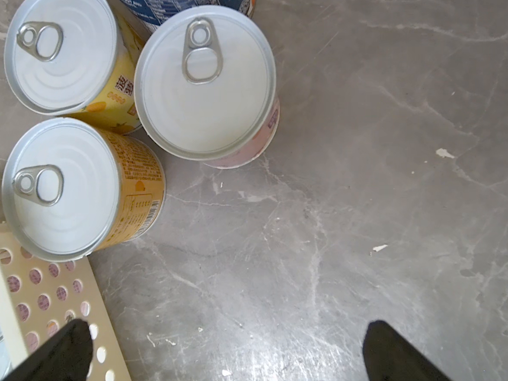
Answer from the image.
Operator: How far away along the pointing direction is the yellow can at (73, 49) from the gripper fingertips, in millimetres? Answer in a sentence.
Robot: The approach depth from the fingertips to the yellow can at (73, 49) is about 118 mm.
Operator: Please tell me the depth of the white-lidded short can at (206, 71) as seen from the camera. In millimetres, please. Answer in a sentence.
Robot: In camera coordinates, the white-lidded short can at (206, 71) has a depth of 155 mm.
Operator: left shift needed to align gripper with the yellow can at (73, 49)?
Robot: Yes.
Operator: Is the robot's tool lined up with the white-lidded short can at (206, 71), allowing 40 mm of error?
Robot: No.
Operator: Which vertical way does the arm shift, in its camera's picture, to aim straight at the yellow can at (73, 49)? Answer in a sentence.
Robot: Seen from the hand camera, aiming at the yellow can at (73, 49) calls for a shift up.
